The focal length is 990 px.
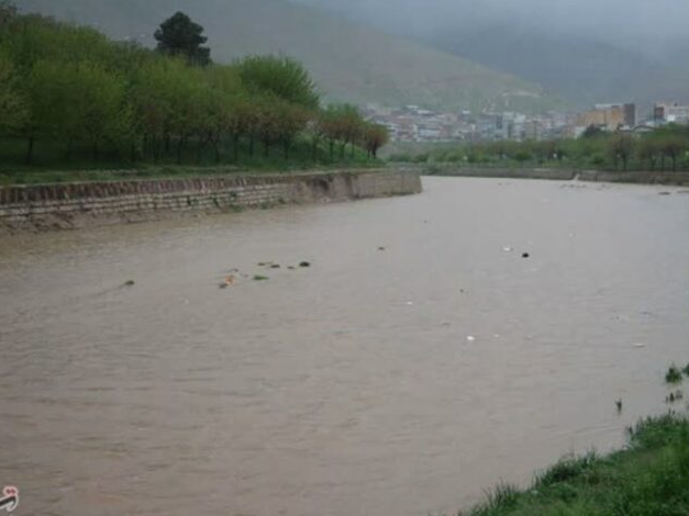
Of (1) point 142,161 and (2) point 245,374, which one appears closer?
(2) point 245,374

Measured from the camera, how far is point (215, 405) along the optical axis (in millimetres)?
11500

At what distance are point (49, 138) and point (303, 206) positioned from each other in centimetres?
1535

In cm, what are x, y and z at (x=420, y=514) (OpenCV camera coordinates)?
(62, 211, 807)

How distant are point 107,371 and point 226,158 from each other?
50.3 meters

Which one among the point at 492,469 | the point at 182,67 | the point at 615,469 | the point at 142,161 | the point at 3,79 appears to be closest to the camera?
the point at 615,469

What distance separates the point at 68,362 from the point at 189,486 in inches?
229

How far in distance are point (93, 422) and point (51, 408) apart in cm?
86

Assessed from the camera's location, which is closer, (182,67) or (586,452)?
(586,452)

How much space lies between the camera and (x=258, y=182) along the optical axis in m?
54.4

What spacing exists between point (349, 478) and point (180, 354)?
20.3 ft

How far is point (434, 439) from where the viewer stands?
33.4 feet

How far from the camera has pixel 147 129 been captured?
53.5 m

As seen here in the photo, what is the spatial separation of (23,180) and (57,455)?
31.2m

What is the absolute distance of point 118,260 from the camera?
28.0 metres

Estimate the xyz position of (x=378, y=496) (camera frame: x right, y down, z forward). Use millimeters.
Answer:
(295, 2066, 8511)

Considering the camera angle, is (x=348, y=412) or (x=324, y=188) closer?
(x=348, y=412)

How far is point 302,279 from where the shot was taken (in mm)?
23788

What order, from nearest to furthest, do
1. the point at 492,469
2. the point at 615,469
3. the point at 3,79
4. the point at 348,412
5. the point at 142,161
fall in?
the point at 615,469, the point at 492,469, the point at 348,412, the point at 3,79, the point at 142,161

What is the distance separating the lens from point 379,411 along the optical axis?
11.3 m

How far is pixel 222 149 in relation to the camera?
64691mm

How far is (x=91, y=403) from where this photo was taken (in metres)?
11.5

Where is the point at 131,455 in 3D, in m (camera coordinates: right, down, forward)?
(-2.05, 1.90, 9.53)
